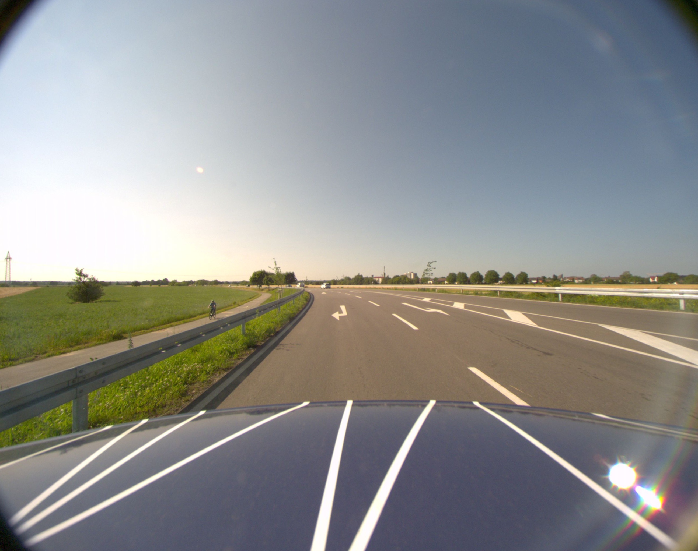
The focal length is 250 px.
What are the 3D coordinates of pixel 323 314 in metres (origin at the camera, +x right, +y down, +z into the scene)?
(-1.24, 1.68, 11.44)

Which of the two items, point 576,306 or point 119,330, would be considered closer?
point 576,306

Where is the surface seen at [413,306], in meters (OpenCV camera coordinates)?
(3.40, 1.52, 13.27)

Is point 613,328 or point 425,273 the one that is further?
point 425,273

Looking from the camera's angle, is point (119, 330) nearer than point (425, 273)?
Yes

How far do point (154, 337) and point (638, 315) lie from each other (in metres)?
22.9

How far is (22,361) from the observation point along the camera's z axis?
969 cm

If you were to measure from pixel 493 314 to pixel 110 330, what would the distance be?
20.9m

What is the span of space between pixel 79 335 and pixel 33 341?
1986 millimetres

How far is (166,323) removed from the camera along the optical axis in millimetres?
19580

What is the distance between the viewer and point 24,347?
1048 centimetres

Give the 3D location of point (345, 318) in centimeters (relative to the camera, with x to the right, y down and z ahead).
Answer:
(-18, 164, 990)

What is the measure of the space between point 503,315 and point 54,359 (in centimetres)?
1829

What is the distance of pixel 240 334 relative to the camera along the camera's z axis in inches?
282

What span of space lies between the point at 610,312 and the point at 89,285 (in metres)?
71.3

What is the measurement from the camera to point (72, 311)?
27.3 metres

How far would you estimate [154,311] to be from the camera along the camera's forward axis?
24.7m

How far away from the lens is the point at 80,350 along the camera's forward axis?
37.5ft

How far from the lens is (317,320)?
9.84 metres

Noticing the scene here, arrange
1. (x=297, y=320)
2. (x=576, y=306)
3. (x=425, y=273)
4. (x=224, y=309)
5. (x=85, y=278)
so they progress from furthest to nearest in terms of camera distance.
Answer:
1. (x=85, y=278)
2. (x=425, y=273)
3. (x=224, y=309)
4. (x=576, y=306)
5. (x=297, y=320)

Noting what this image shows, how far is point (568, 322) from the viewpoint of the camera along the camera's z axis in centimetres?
781

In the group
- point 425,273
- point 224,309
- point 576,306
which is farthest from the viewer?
point 425,273

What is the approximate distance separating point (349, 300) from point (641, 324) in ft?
45.2
